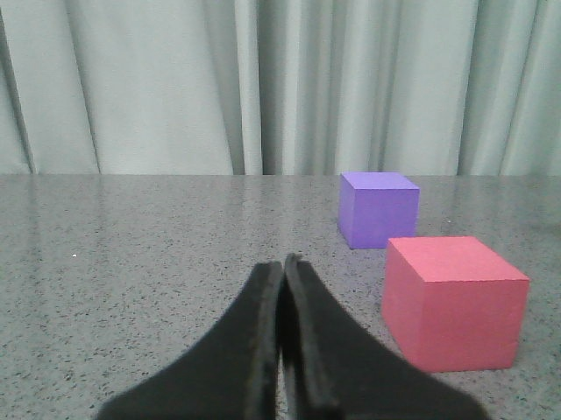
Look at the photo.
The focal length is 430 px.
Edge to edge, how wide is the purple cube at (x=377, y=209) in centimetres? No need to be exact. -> approximately 8 cm
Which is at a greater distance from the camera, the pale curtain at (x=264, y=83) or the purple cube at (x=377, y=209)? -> the pale curtain
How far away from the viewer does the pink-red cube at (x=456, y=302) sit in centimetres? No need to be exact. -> approximately 24 cm
